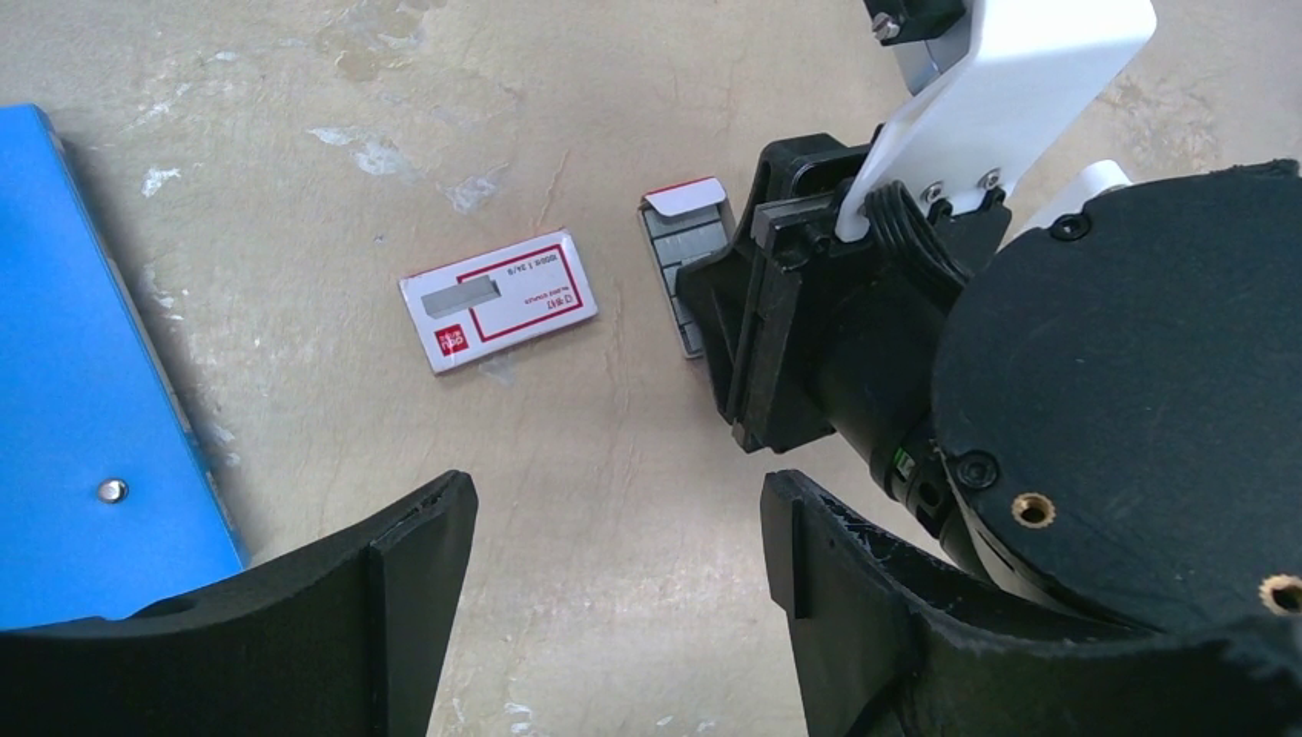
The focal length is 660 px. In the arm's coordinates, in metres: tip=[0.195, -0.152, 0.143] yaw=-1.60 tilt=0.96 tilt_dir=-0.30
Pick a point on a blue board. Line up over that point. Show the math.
Blue board: pixel (97, 559)
Where the gripper would land: (526, 458)
Error right in the image ≈ -0.137 m
Error up in the image ≈ -0.028 m
Image right, in the arm's axes = (cos(yaw), sin(yaw)) = (cos(-1.60), sin(-1.60)) = (-0.029, -1.000)
Image up, in the arm's axes = (-sin(yaw), cos(yaw)) = (1.000, -0.029)
Move = error right × image right + error up × image up = -0.137 × (-0.029, -1.000) + (-0.028) × (1.000, -0.029) = (-0.024, 0.138) m
New position = tip + move = (0.195, -0.152) + (-0.024, 0.138) = (0.171, -0.014) m
Distance to move = √((-0.024)² + 0.138²) = 0.140 m
Lined up already (within 0.02 m)? 0.140 ≥ 0.02, so no
